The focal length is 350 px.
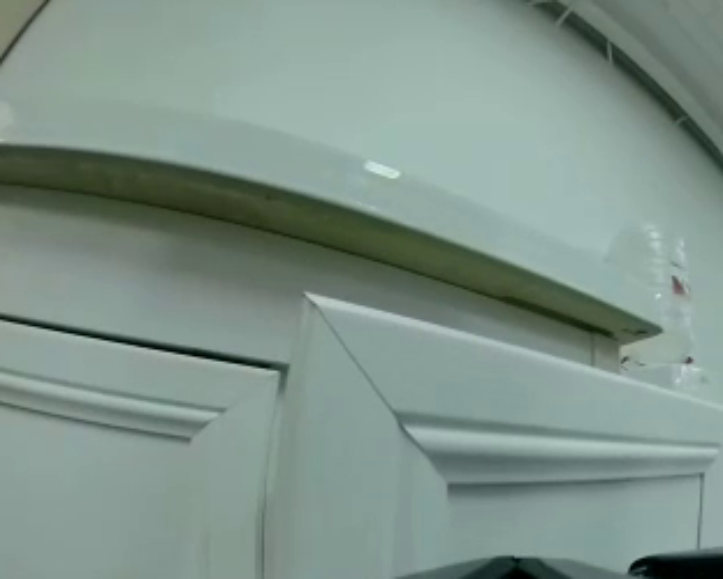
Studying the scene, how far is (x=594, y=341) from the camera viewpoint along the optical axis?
1.042 ft

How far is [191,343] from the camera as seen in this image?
24.6cm

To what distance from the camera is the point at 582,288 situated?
0.269 meters

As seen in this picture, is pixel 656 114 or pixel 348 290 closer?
pixel 348 290

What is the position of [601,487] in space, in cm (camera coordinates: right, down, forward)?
(10.2, 8.8, 11.3)

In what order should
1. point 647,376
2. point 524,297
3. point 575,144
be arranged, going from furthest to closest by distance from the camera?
point 575,144 > point 647,376 > point 524,297

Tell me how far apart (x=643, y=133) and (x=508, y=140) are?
105.7 centimetres

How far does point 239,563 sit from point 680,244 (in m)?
1.246

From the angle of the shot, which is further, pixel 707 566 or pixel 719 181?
pixel 719 181

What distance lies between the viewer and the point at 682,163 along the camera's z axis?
1495 millimetres

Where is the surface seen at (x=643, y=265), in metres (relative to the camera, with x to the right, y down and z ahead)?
(0.799, -0.120, 0.822)

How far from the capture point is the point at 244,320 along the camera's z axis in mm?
258

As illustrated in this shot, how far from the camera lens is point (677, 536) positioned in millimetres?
109

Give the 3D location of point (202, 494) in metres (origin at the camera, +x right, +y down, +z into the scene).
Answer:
(-0.109, 0.119, 0.208)

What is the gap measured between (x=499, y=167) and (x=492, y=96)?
32.2cm

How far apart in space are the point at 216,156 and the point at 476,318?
229mm

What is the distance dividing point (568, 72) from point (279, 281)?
1.750 metres

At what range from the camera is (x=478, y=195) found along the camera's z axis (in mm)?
940

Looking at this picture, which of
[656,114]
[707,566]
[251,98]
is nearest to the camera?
[707,566]

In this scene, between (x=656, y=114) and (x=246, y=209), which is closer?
(x=246, y=209)

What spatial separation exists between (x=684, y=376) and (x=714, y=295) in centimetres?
116.3

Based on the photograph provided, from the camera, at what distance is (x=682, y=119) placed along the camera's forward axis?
164.8 cm

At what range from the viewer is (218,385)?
0.234 meters
